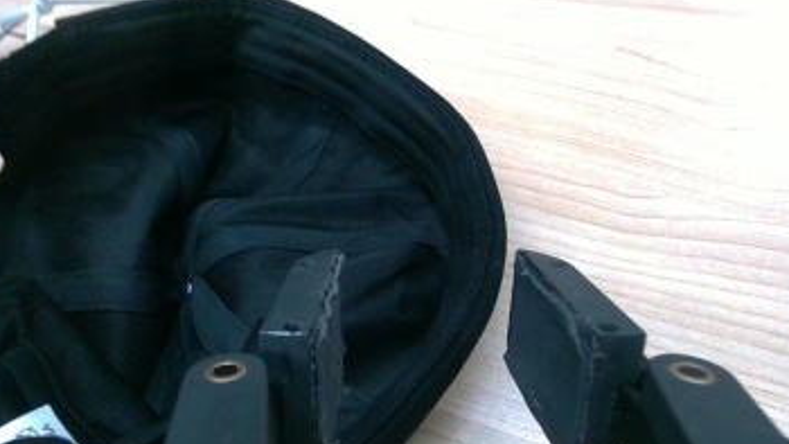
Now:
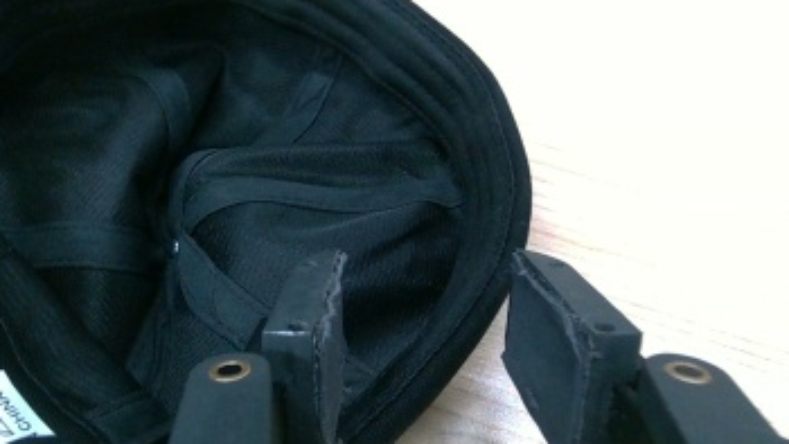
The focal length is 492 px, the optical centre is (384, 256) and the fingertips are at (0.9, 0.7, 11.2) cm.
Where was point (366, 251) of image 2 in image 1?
[361, 288]
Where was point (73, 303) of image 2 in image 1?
[99, 343]
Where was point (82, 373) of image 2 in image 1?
[109, 405]
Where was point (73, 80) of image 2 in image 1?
[96, 140]
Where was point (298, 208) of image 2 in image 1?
[299, 252]
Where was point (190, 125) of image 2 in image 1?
[201, 177]
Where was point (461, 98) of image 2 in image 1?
[443, 148]
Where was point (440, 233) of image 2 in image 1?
[428, 271]
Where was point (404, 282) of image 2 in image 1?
[396, 318]
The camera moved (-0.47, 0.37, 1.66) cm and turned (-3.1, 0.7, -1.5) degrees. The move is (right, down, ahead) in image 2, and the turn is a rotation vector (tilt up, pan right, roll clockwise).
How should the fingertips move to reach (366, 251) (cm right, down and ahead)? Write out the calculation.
Same point in image 1: (361, 288)
Lens distortion: small, but the shift is too small to rely on once the turn is undone
Depth ≈ 15.1 cm
Right of the camera = (x − centre x) × depth ÷ focal length = (366 − 384) × 15.1 ÷ 492 = -0.6 cm
Down from the camera = (y − centre y) × depth ÷ focal length = (251 − 256) × 15.1 ÷ 492 = -0.2 cm
From the fingertips = (right, down, depth) − fingertips = (-0.6, -0.2, 15.1) − (0.9, 0.7, 11.2) = (-1.5, -0.9, 3.9) cm
If I closed now, would that point be between the fingertips? no
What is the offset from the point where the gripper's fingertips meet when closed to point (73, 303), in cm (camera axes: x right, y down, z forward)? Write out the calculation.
Same point in image 1: (99, 343)
Lens distortion: small
With the camera's turn undone = (99, 343) rotated by (3.1, -0.7, 1.5) degrees = (91, 309)
Shift in x = 91 − 73 = 18 px
Pixels from centre = 91 − 384 = -293 px
Depth = (focal length × move right − pixels from centre × move ahead) ÷ shift = (492 × (-0.47) − (-293) × 1.66) ÷ 18 = (-231.24 − (-486.38)) ÷ 18 = 255.14 ÷ 18 = 14.2 cm
Right of the camera = (x − centre x) × depth ÷ focal length = (73 − 384) × 14.2 ÷ 492 = -9.0 cm
Down from the camera = (y − centre y) × depth ÷ focal length = (303 − 256) × 14.2 ÷ 492 = 1.4 cm
From the fingertips = (right, down, depth) − fingertips = (-9.0, 1.4, 14.2) − (0.9, 0.7, 11.2) = (-9.9, 0.7, 3.0) cm
If I closed now, would that point be between the fingertips? no
